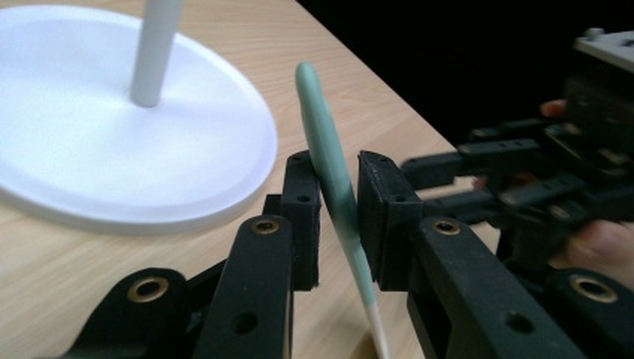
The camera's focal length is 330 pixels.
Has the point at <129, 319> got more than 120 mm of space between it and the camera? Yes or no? no
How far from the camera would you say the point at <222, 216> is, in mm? 211 mm
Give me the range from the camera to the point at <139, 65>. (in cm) 20.9 cm
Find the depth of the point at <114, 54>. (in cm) 24.5 cm
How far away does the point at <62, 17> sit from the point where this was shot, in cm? 24.0 cm
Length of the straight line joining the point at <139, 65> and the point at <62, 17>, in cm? 9.4 cm
